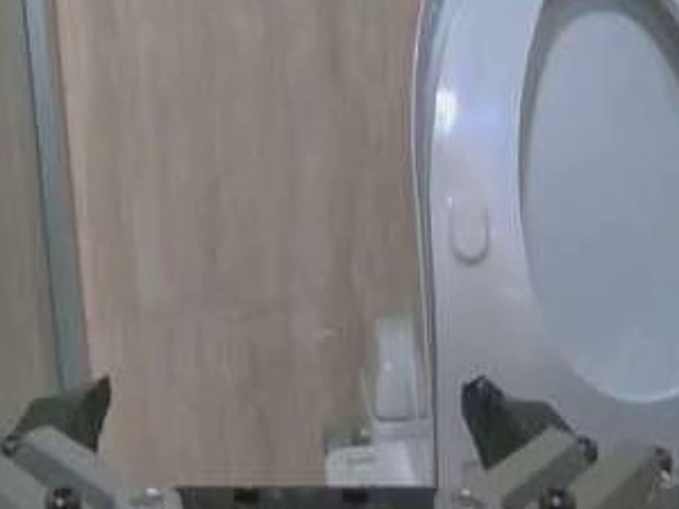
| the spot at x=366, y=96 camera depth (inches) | 38 |
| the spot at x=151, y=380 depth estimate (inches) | 38 |
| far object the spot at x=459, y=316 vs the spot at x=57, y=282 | spot at x=57, y=282 |
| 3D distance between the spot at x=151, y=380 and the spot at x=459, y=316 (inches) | 19 |
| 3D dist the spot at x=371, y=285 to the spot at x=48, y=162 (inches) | 17 |
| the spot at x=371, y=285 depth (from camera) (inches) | 39 |
